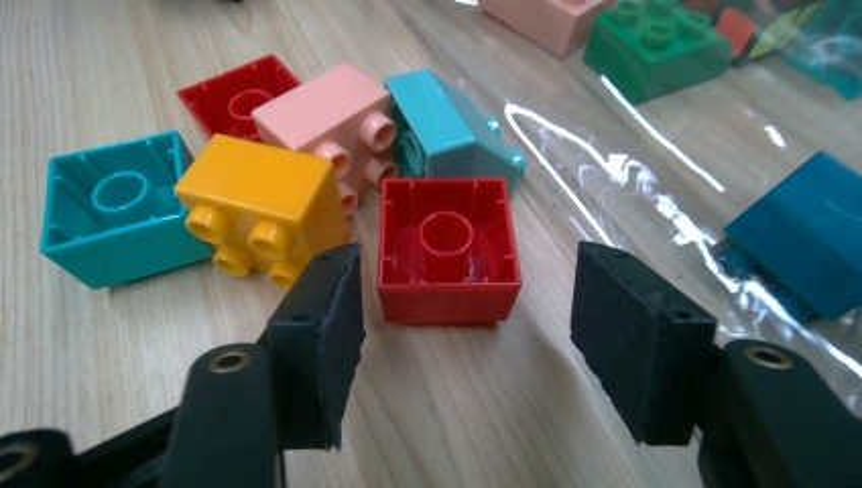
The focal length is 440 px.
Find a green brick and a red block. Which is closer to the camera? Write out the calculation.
Green brick: at (657, 49), depth ≈ 15.1 cm
Red block: at (448, 267), depth ≈ 10.3 cm
Depths: 10.3 < 15.1
Closer: red block
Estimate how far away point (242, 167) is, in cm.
10.2
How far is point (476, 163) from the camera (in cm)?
11.4
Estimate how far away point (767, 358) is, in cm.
6.2
